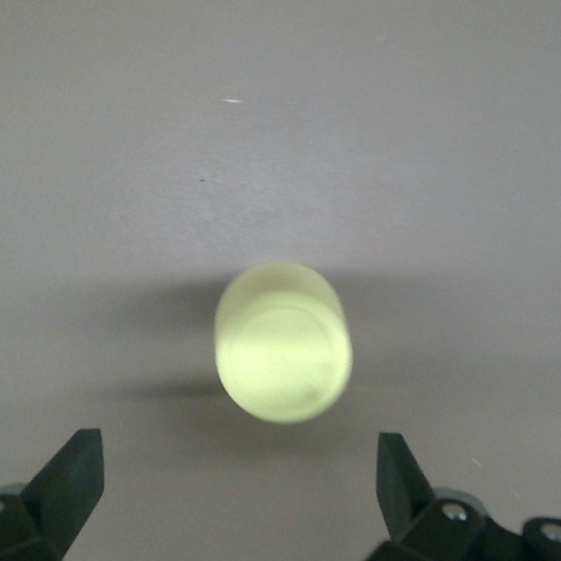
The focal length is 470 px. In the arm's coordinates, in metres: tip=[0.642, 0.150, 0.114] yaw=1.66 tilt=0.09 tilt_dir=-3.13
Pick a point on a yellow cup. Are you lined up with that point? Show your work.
Yellow cup: at (285, 355)
Going straight down, the gripper lands at: (249, 410)
Offset right in the image ≈ 0.015 m
Offset up in the image ≈ 0.024 m
Image right, in the arm's axes = (cos(yaw), sin(yaw)) = (cos(1.66), sin(1.66)) = (-0.089, 0.996)
Image up, in the arm's axes = (-sin(yaw), cos(yaw)) = (-0.996, -0.089)
Move = offset right × image right + offset up × image up = 0.015 × (-0.089, 0.996) + 0.024 × (-0.996, -0.089) = (-0.025, 0.013) m
Target = tip + move = (0.642, 0.150) + (-0.025, 0.013) = (0.617, 0.163) m
Length of the move = √((-0.025)² + 0.013²) = 0.028 m
Lined up (within 0.02 m)? 0.028 ≥ 0.02, so no
